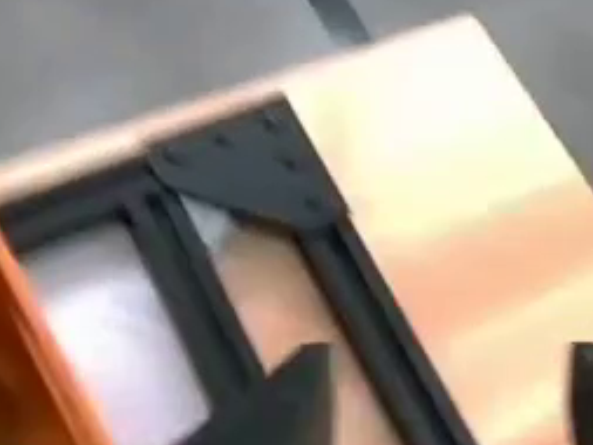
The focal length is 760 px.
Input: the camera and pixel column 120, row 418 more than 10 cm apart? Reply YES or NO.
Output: YES
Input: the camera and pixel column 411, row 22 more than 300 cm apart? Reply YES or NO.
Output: NO
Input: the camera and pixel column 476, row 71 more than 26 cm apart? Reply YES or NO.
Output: YES
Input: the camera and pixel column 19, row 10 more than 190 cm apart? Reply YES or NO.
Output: NO
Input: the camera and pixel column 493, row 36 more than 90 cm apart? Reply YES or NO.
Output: YES
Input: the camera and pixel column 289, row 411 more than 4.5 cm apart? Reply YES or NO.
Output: YES
